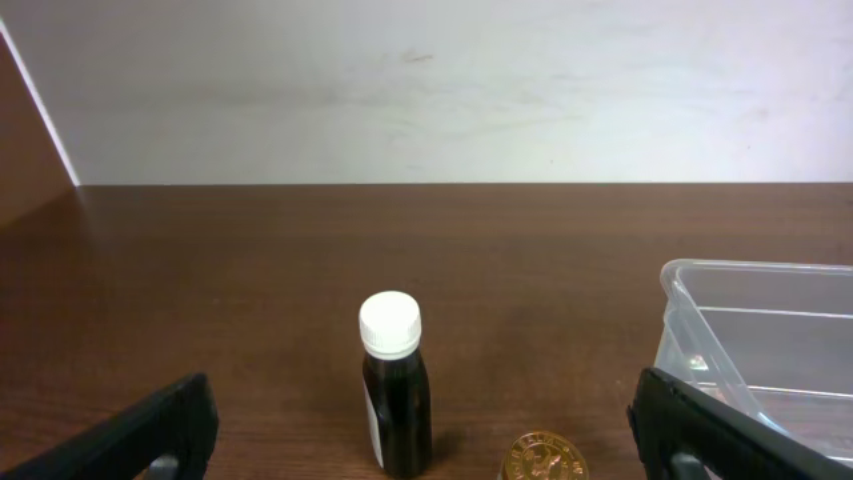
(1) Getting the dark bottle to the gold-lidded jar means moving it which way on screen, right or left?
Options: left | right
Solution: right
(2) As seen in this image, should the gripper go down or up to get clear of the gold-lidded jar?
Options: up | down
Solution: up
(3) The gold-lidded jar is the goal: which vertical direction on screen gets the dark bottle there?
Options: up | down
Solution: down
